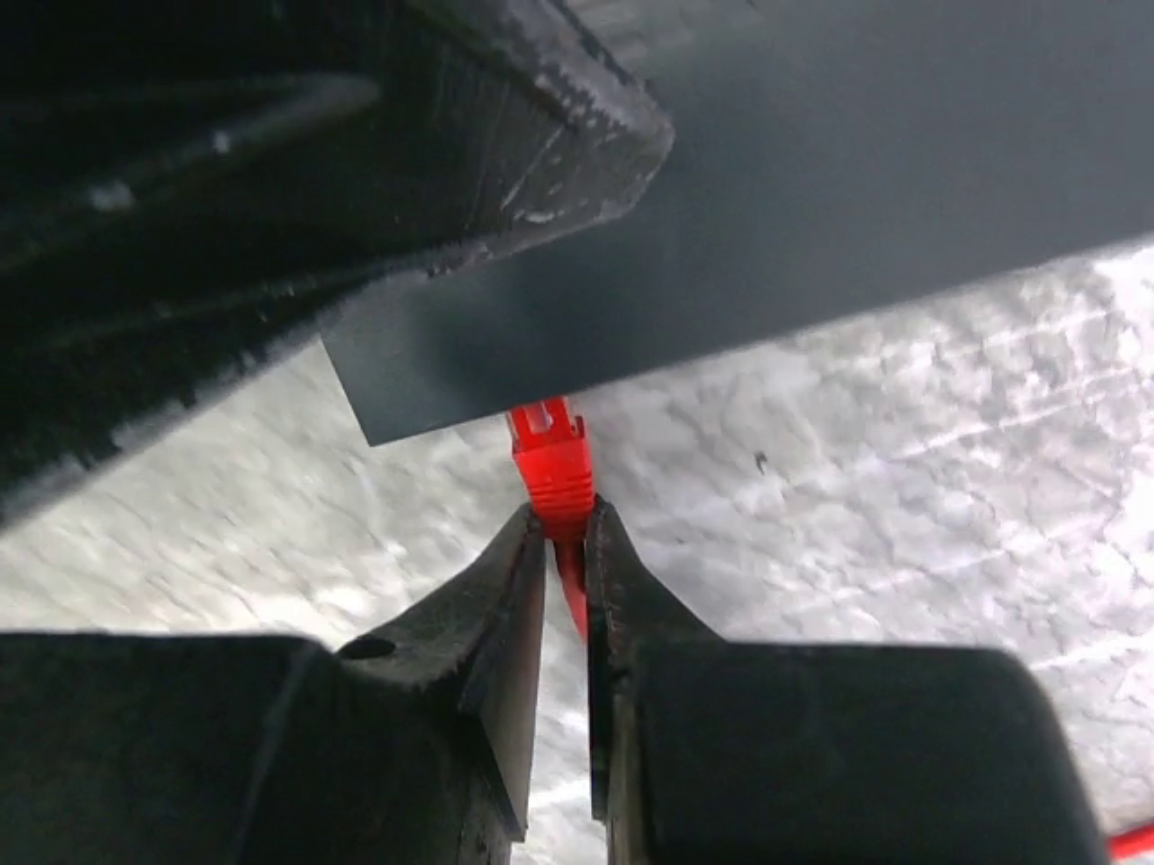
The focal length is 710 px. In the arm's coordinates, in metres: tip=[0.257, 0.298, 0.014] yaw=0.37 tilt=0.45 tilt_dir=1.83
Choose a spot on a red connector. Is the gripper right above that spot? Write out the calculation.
Red connector: at (550, 446)
Spot straight below the gripper: (564, 510)
Error right in the picture: about -0.002 m
Error up in the picture: about 0.023 m
Picture right, in the arm's axes = (cos(yaw), sin(yaw)) = (cos(0.37), sin(0.37)) = (0.932, 0.362)
Picture up, in the arm's axes = (-sin(yaw), cos(yaw)) = (-0.362, 0.932)
Move = error right * picture right + error up * picture up = -0.002 * (0.932, 0.362) + 0.023 * (-0.362, 0.932) = (-0.010, 0.021) m
Target = tip + move = (0.257, 0.298) + (-0.010, 0.021) = (0.247, 0.319) m
Length of the move = sqrt((-0.010)^2 + 0.021^2) = 0.023 m
Lined up (within 0.02 m)? 0.023 >= 0.02, so no
